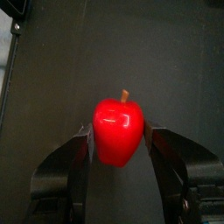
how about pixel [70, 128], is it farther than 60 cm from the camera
No.
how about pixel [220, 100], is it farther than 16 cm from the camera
Yes.
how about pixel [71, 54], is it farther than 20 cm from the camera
Yes.
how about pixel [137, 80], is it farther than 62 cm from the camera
No.
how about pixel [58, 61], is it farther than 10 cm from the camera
Yes.
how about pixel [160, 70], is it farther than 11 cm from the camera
Yes.
